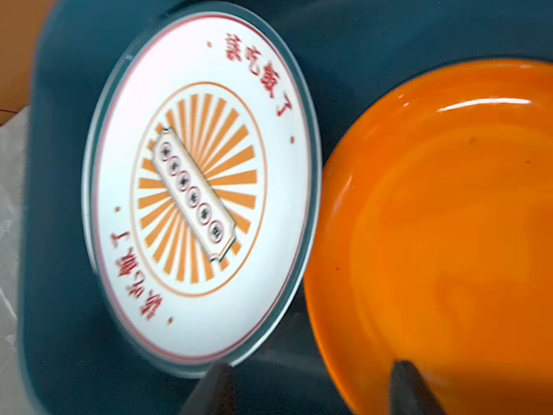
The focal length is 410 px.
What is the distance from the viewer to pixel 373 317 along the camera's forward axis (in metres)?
0.19

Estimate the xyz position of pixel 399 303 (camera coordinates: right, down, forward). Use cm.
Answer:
(5.5, 3.8, 18.2)

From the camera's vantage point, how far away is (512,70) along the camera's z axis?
144mm

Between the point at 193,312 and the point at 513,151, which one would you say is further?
the point at 193,312

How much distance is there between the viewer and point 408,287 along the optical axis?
0.589 feet

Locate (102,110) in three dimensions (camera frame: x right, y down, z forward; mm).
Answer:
(-118, -64, 285)

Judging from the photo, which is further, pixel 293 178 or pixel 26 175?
pixel 26 175

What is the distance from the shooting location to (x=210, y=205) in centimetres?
23.5

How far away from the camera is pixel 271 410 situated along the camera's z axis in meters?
0.23

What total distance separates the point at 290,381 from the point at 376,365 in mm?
75

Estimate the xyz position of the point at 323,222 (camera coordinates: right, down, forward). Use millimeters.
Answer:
(23, 5, 194)

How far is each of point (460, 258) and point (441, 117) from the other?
54 mm

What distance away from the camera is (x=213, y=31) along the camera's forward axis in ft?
0.74

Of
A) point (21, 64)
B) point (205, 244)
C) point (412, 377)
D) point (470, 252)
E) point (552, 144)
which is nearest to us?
point (412, 377)

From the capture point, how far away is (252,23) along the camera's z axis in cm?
20.0

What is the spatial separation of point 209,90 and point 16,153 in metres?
0.31

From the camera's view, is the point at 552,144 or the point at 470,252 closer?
the point at 552,144

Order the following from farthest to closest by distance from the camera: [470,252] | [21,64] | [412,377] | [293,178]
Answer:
[21,64] → [293,178] → [470,252] → [412,377]

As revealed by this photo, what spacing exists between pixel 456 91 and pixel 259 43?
9.9 cm

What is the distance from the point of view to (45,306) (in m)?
0.29

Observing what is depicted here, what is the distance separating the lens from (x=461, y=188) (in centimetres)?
16.1

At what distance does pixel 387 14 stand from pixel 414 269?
0.13m

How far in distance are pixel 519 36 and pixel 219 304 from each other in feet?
0.63
